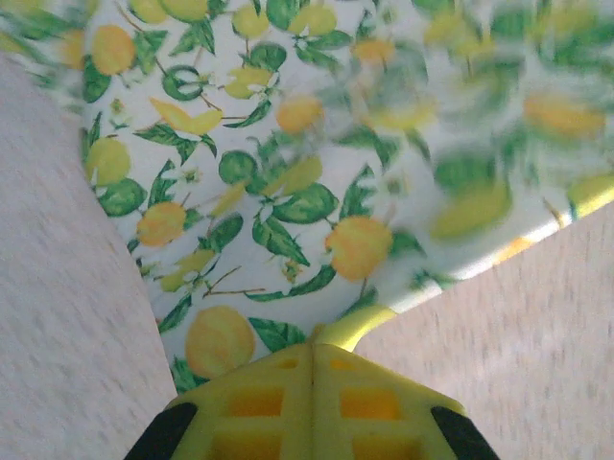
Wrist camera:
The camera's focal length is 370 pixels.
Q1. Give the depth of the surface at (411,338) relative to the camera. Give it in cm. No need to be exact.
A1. Maybe 20 cm.

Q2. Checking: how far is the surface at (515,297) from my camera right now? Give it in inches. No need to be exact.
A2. The depth is 8 in.

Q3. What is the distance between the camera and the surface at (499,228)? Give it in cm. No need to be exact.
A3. That's 12 cm.

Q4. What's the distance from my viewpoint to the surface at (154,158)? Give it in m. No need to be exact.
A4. It's about 0.19 m away.

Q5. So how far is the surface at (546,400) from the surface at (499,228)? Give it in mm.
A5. About 134 mm, straight-line.

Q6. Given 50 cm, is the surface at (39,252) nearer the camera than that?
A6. yep

